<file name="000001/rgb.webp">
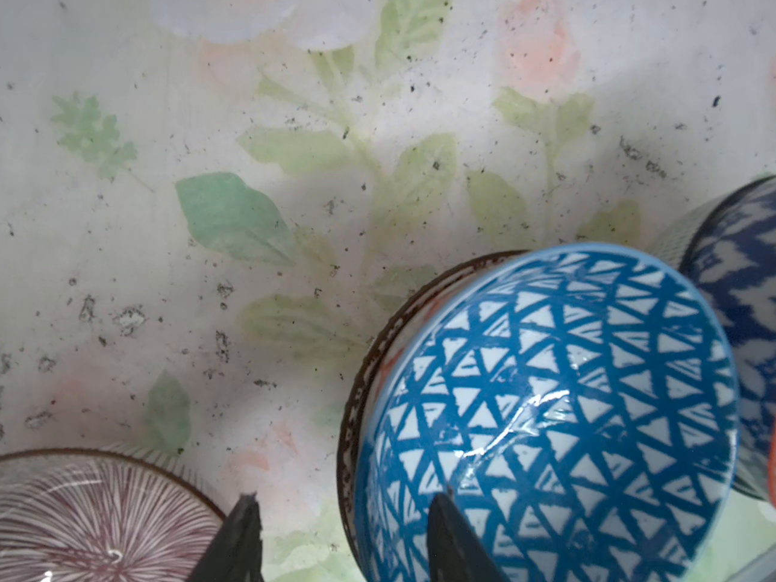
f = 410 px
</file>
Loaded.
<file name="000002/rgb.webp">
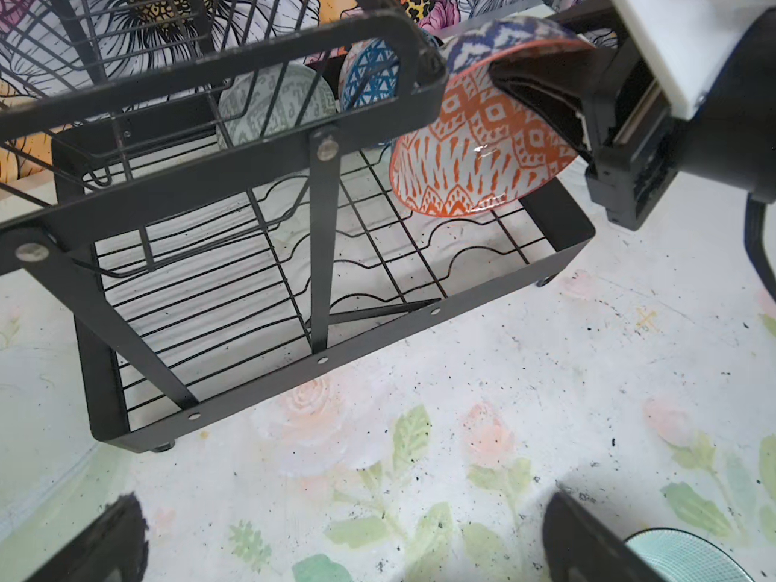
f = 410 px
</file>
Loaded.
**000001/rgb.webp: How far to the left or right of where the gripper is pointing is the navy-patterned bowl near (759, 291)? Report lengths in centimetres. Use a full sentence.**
To be in line with the navy-patterned bowl near (759, 291), the fingertips should slide 11.8 centimetres to the right.

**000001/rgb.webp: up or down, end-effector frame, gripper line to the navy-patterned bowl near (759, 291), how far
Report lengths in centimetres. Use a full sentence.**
To bring the jaws onto the navy-patterned bowl near (759, 291) vertically in the wrist view, the gripper should travel 3.6 centimetres up.

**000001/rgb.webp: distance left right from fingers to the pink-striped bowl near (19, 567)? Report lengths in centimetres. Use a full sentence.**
For the fingers to line up with the pink-striped bowl near (19, 567), the hand should shift 11.0 centimetres to the left.

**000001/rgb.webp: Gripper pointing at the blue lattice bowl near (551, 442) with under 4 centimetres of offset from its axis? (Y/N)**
N

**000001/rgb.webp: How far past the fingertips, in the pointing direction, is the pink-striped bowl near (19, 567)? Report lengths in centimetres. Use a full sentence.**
The pink-striped bowl near (19, 567) lies ahead of the gripper tips, along the gripper axis, by 2.4 centimetres.

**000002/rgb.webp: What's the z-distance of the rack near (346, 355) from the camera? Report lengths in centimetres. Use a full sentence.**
In camera coordinates, the rack near (346, 355) has a depth of 31.4 centimetres.

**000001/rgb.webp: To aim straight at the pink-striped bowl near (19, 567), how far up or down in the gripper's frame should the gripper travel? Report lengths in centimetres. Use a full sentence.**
The vertical component of the pink-striped bowl near (19, 567)'s offset from the gripper axis, in the wrist image, is 5.3 centimetres down.

